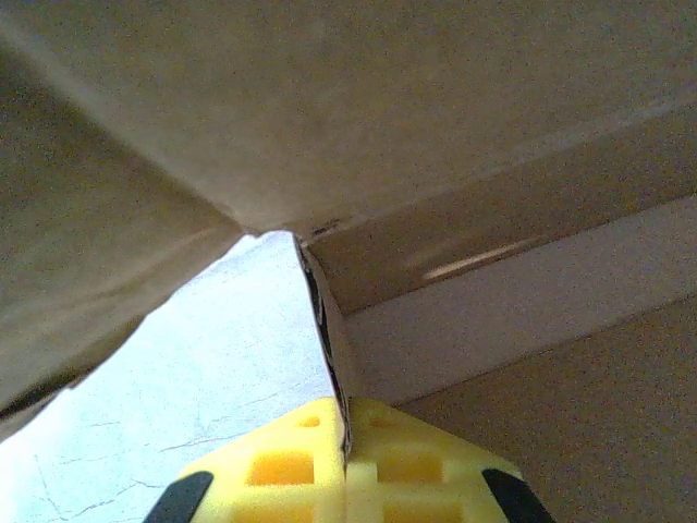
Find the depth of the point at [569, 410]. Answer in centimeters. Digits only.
18.3

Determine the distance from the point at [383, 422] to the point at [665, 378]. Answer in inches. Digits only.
6.8

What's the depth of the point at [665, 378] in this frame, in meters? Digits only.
0.186

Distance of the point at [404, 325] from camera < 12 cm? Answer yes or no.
No

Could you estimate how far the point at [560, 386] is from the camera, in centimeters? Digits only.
18.9

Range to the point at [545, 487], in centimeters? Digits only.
16.8

